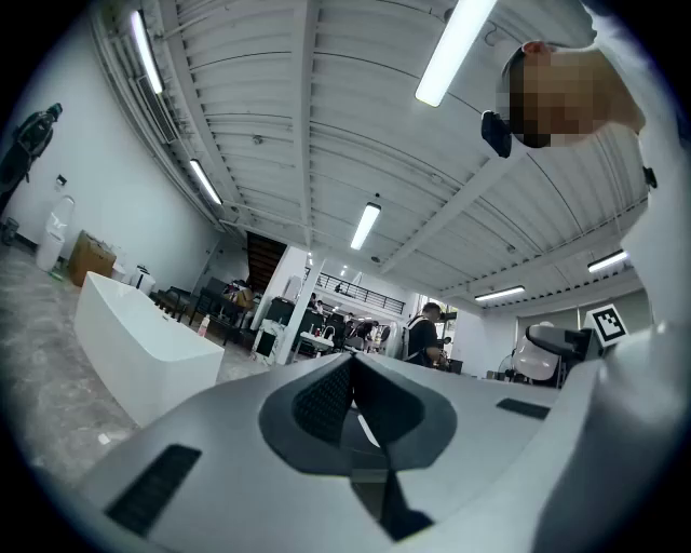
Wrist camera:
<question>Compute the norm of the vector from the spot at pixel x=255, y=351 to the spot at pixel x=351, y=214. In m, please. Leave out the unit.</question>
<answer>2.89</answer>
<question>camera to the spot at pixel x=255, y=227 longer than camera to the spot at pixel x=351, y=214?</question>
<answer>Yes</answer>
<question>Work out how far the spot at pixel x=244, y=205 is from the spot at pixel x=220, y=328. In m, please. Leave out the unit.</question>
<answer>2.63</answer>
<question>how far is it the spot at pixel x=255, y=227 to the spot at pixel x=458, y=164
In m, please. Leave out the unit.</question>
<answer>4.15</answer>
